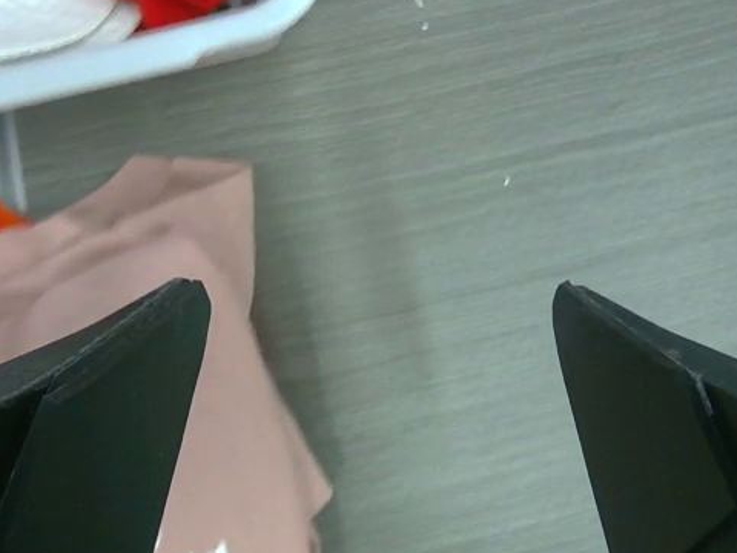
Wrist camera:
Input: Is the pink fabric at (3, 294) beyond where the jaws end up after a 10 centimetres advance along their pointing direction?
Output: No
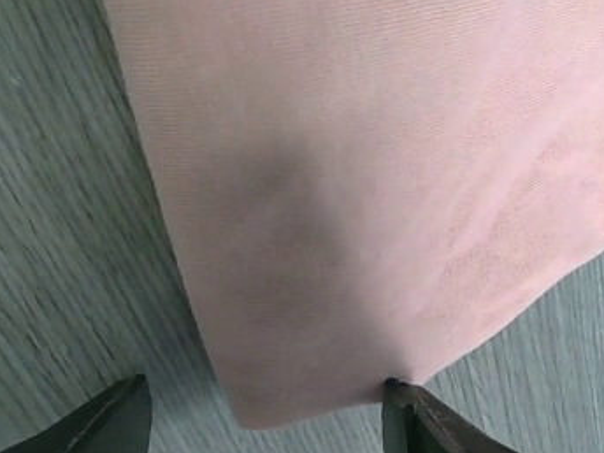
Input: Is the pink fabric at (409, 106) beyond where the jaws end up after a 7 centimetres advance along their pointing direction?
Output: No
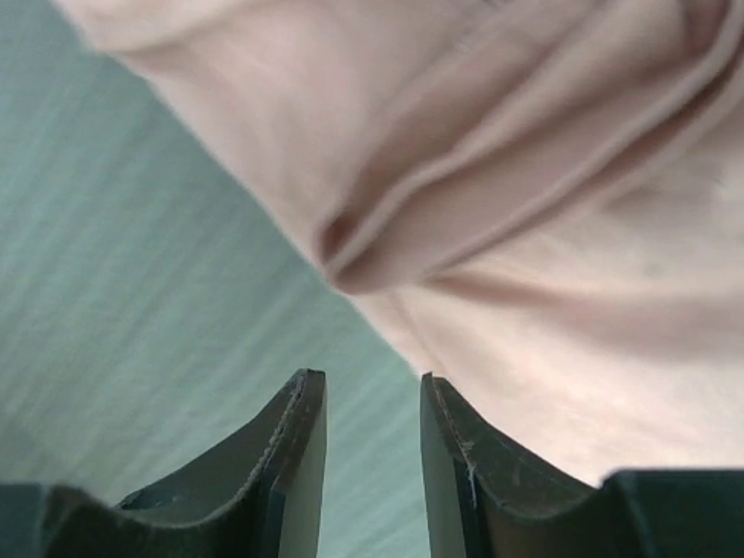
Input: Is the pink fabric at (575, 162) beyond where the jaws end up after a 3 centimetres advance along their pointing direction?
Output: Yes
